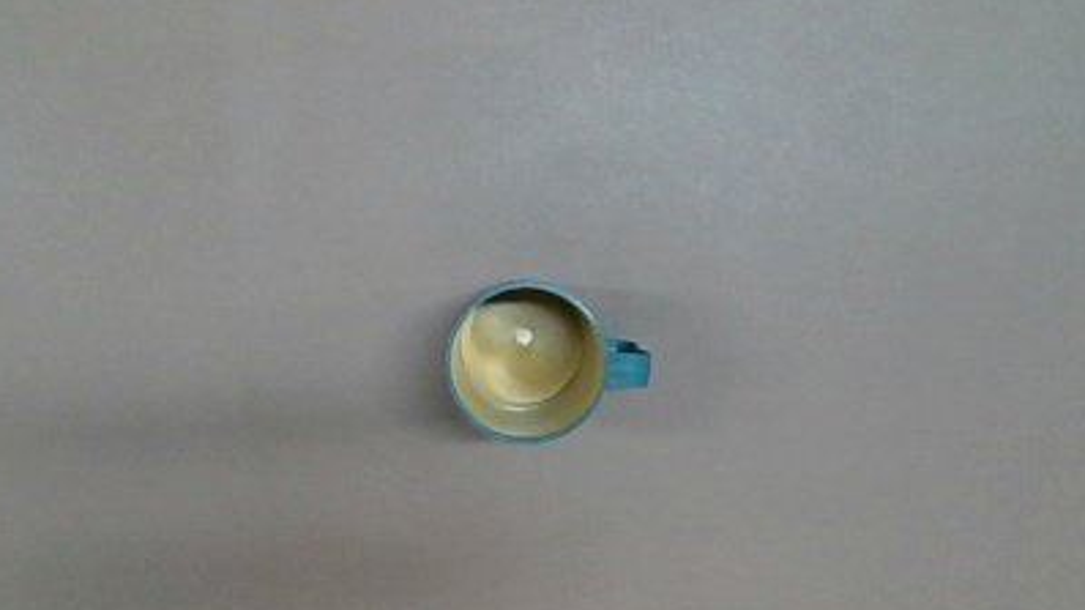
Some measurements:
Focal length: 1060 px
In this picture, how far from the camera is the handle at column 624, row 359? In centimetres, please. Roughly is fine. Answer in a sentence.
The distance from the camera to the handle at column 624, row 359 is 61 centimetres.
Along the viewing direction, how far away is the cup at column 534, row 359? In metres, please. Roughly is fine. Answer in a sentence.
The range from the camera to the cup at column 534, row 359 is 0.62 metres.
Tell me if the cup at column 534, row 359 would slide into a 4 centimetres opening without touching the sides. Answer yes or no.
No.
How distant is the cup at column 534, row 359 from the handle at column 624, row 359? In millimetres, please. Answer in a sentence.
In the real scene, the handle at column 624, row 359 and the cup at column 534, row 359 are separated by 54 millimetres, point to point.
